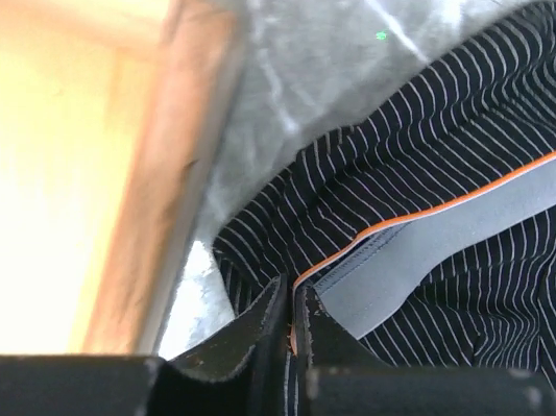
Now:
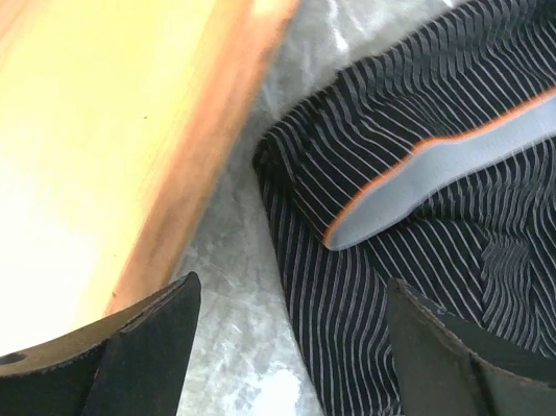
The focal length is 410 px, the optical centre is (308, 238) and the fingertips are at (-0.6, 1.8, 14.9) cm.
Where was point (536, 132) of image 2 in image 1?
[551, 195]
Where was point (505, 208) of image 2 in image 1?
[512, 279]
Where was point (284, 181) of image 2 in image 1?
[246, 276]
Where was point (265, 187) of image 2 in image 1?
[228, 278]
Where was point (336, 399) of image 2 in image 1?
out of view
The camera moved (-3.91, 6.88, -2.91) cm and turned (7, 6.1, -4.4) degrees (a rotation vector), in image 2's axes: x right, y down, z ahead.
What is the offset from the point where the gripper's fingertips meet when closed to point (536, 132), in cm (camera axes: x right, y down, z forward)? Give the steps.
In image 1: (551, 195)
Lens distortion: small
Corrected for the turn = (551, 195) rotated by (-7, -6.1, 4.4) degrees = (495, 262)
Shift in y = 262 - 132 = 130 px
Pixels from centre = 262 - 238 = 24 px
Depth = (focal length * move down - pixels from centre * move ahead) / shift = (410 * 6.88 - 24 * (-2.91)) / 130 = (2820.8 - (-69.84)) / 130 = 2890.64 / 130 = 22.2 cm
Right of the camera: about 12.5 cm
Down from the camera: about -5.8 cm
From the fingertips = (right, down, depth) - fingertips = (12.5, -5.8, 22.2) - (-0.6, 1.8, 14.9) = (13.1, -7.6, 7.3) cm
Would the fingertips close on that exact spot? no
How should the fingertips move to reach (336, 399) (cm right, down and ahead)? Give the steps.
In image 1: out of view, so can't triangulate
Depth by eye: about 21.1 cm
Right of the camera = (x - centre x) * depth / focal length = (336 - 308) * 21.1 / 410 = 1.4 cm
Down from the camera = (y - centre y) * depth / focal length = (399 - 238) * 21.1 / 410 = 8.3 cm
From the fingertips = (right, down, depth) - fingertips = (1.4, 8.3, 21.1) - (-0.6, 1.8, 14.9) = (2.0, 6.5, 6.2) cm
Would the fingertips close on that exact spot? no
